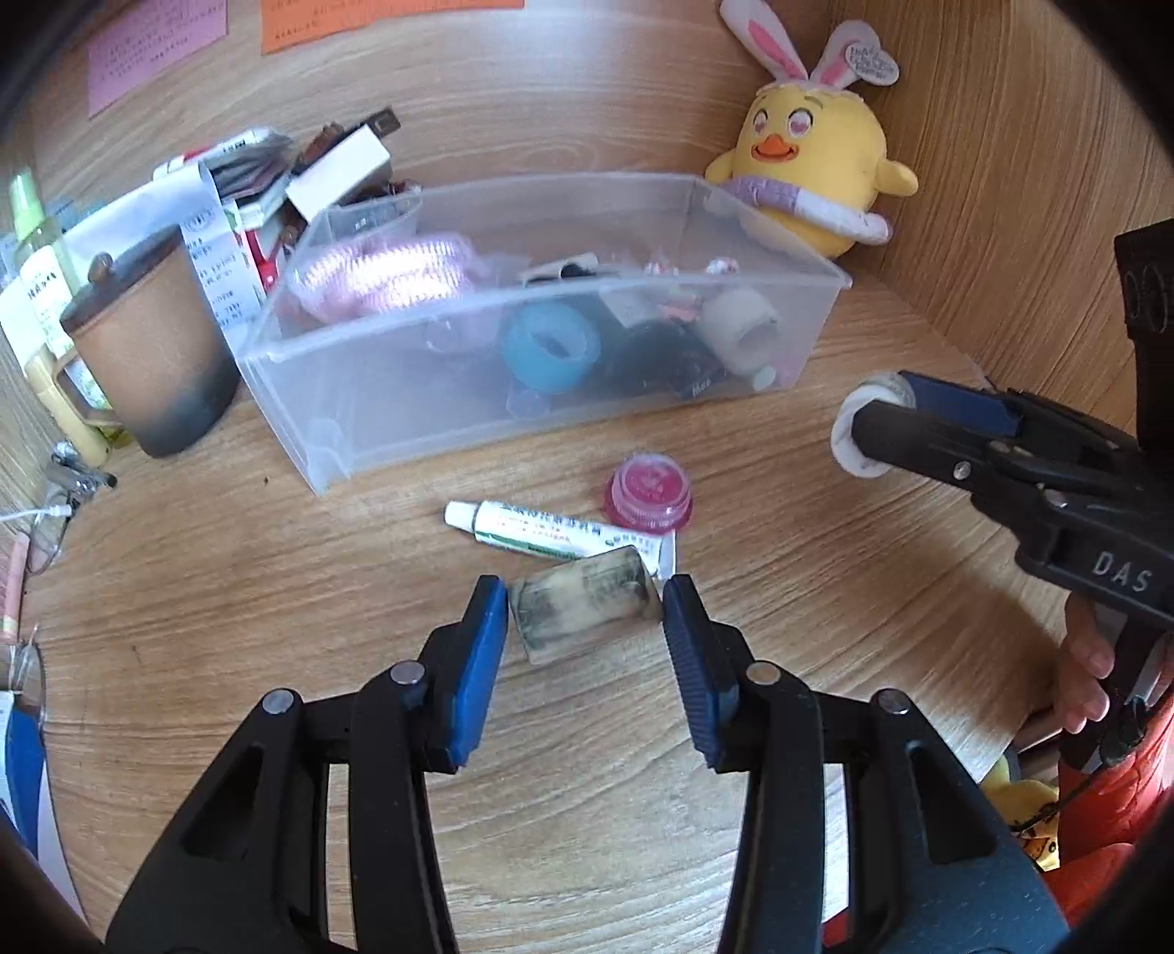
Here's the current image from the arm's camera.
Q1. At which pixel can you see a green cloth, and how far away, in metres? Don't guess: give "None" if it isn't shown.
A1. None

Q2. Locate a cream tape roll with one point. Don't guess: give "None" if it isn't shown.
A2. (742, 330)

Q3. At which pixel can you see a blue tape roll, and how far away, in metres? Don't guess: give "None" if it isn't shown.
A3. (551, 351), 0.164 m

Q4. Find the grubby eraser block and give the pixel. Don't guess: give "None" if it isn't shown.
A4. (582, 607)

Q5. Estimate depth: the yellow chick plush. Don't guess: give "None" if it isn't shown.
A5. 0.258 m.

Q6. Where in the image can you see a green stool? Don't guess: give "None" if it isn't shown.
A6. None

